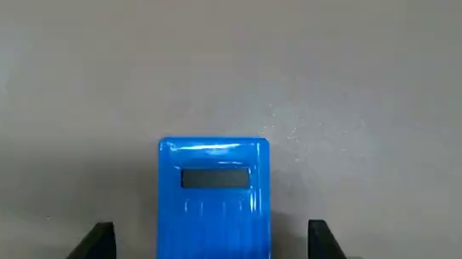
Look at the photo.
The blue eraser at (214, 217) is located 0.7 in from the end effector's fingertips.
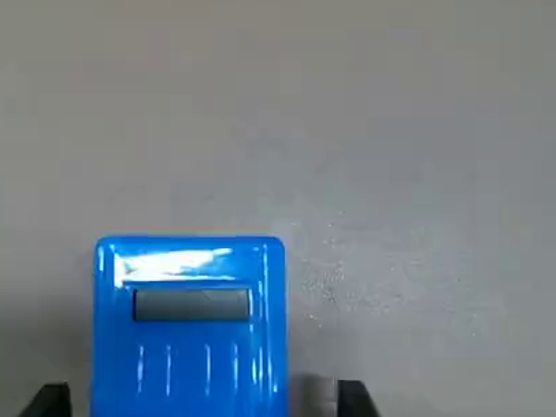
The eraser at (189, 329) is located 1.3 in from the end effector's fingertips.
